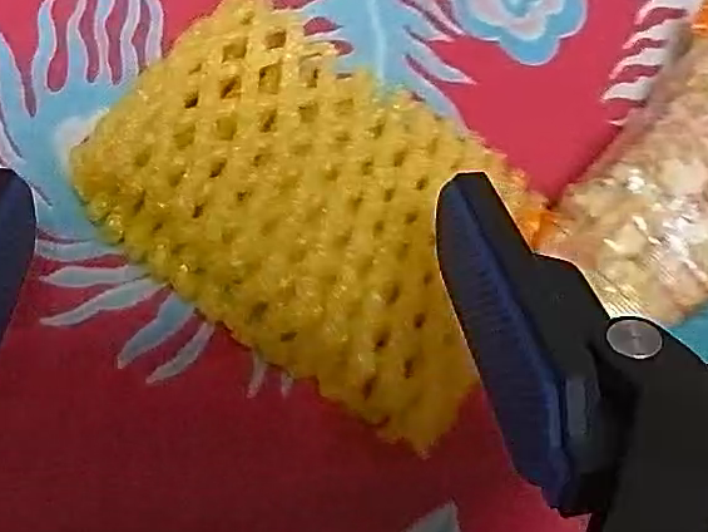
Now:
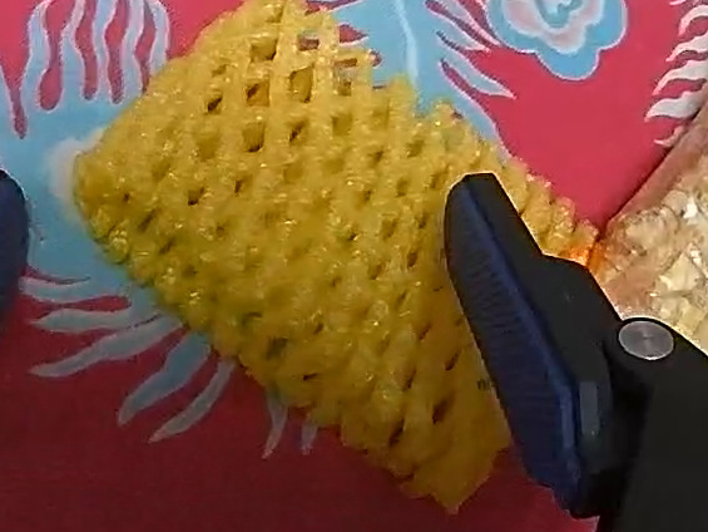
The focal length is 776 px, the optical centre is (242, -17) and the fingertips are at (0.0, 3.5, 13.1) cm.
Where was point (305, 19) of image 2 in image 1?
[273, 20]
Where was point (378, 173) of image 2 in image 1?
[344, 154]
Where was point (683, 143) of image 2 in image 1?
[634, 122]
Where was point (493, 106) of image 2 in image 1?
[453, 90]
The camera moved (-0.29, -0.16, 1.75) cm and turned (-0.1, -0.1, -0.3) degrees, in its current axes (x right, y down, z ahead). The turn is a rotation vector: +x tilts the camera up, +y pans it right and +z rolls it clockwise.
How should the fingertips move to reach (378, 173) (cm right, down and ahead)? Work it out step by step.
Match in image 1: (344, 154)
Lens distortion: too large to triangulate
Depth ≈ 12.2 cm
Right of the camera = (x − centre x) × depth ÷ focal length = (378 − 242) × 12.2 ÷ 776 = 2.1 cm
Down from the camera = (y − centre y) × depth ÷ focal length = (173 − (-17)) × 12.2 ÷ 776 = 3.0 cm
Offset = (right, down, depth) − fingertips = (2.1, 3.0, 12.2) − (0.0, 3.5, 13.1) = (2.1, -0.5, -0.9) cm
Between the fingers? maybe
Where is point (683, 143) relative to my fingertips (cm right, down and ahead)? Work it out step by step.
Match in image 1: (634, 122)
Lens distortion: too large to triangulate
Depth ≈ 13.7 cm
Right of the camera ≈ 9.0 cm
Down from the camera ≈ 3.2 cm
Offset = (right, down, depth) − fingertips = (9.0, 3.2, 13.7) − (0.0, 3.5, 13.1) = (9.0, -0.3, 0.6) cm
Between the fingers? no
